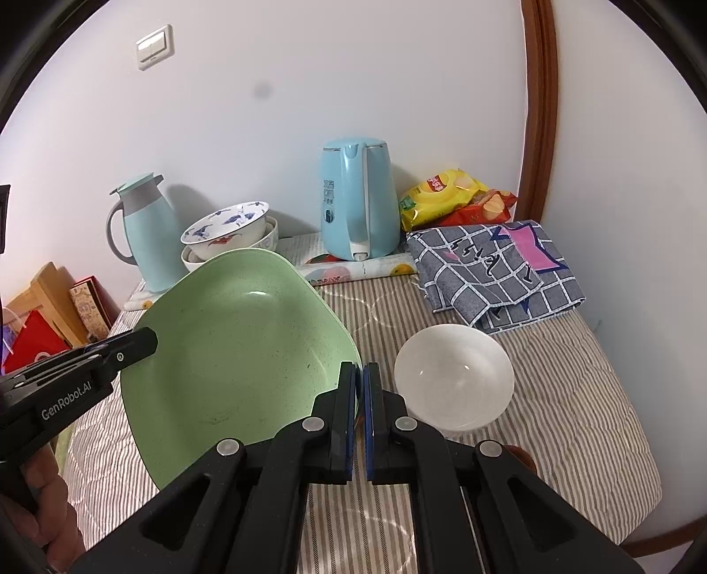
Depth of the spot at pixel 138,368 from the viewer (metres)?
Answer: 0.132 m
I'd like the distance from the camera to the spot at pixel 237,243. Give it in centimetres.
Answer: 40.8 cm
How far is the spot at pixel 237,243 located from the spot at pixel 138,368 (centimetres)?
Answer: 31.4 cm
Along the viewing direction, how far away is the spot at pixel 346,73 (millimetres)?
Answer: 379 mm
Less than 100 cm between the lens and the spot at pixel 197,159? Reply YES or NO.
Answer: YES
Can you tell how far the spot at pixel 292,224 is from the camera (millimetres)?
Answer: 576 mm
